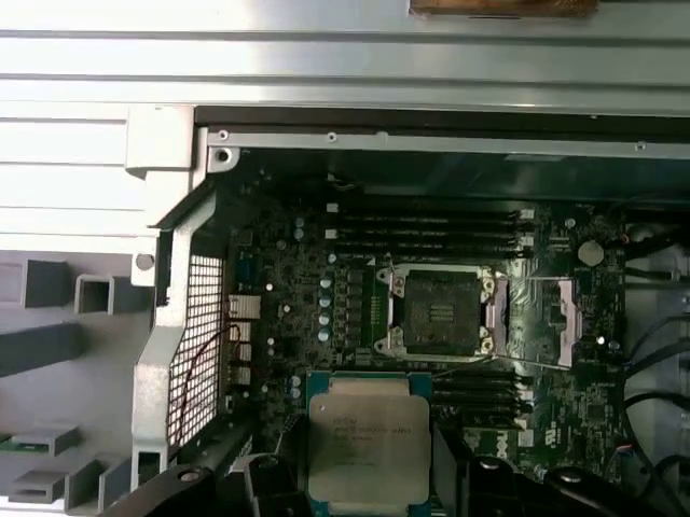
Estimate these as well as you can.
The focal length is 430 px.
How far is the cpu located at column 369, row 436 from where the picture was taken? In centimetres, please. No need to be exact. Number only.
15
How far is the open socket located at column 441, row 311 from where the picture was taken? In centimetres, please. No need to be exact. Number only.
33
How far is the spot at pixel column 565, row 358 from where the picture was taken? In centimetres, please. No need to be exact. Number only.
28
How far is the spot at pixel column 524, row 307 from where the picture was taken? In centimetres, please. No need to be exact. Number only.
33
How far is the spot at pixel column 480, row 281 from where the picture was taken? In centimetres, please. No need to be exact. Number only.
33
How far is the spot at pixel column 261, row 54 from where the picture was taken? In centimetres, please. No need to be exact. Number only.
37
